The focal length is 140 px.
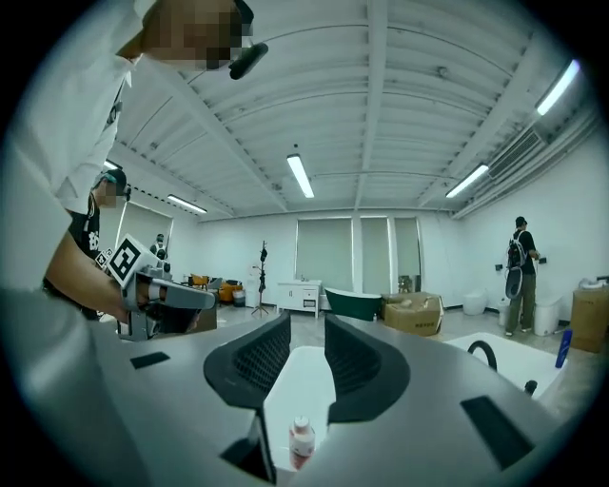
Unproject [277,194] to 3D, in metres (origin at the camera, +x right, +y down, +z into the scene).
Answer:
(-0.724, -1.211, 3.418)

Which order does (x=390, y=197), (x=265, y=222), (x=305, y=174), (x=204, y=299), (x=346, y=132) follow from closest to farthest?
(x=204, y=299), (x=346, y=132), (x=305, y=174), (x=390, y=197), (x=265, y=222)

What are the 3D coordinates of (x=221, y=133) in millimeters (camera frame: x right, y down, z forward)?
(-1173, -1510, 1516)

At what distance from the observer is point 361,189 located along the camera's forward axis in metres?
2.85

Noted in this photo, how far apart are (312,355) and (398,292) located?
3.60 metres

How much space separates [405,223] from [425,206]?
731mm

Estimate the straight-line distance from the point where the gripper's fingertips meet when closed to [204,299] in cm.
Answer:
17.7

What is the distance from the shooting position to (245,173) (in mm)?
2676

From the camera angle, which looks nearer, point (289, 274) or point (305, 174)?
point (305, 174)

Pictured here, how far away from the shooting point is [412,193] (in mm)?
3023

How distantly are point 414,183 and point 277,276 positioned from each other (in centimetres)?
424.3

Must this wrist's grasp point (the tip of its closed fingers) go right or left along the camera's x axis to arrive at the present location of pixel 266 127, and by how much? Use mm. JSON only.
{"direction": "left", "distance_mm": 551}

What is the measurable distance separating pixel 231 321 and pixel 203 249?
11.288 feet

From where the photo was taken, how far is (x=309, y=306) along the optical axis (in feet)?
10.74

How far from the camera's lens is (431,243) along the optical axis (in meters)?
3.27

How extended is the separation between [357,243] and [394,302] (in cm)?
181.5

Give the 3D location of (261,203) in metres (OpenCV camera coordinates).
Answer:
(-1.350, -1.198, 4.079)

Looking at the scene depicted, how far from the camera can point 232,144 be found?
1771 millimetres

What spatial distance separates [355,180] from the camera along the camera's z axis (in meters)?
2.86

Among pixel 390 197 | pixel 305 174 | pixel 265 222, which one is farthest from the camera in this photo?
pixel 265 222

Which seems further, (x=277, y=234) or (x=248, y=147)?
(x=277, y=234)

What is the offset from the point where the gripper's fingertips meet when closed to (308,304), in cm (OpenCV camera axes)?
(5.9, 142.5, 317.7)

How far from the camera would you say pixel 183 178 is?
2.57 meters

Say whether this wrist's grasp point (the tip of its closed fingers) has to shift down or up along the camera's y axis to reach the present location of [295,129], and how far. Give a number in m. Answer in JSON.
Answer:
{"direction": "up", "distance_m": 1.661}

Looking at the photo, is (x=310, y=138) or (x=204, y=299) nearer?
(x=204, y=299)

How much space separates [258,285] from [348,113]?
13.595 ft

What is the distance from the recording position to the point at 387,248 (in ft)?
12.00
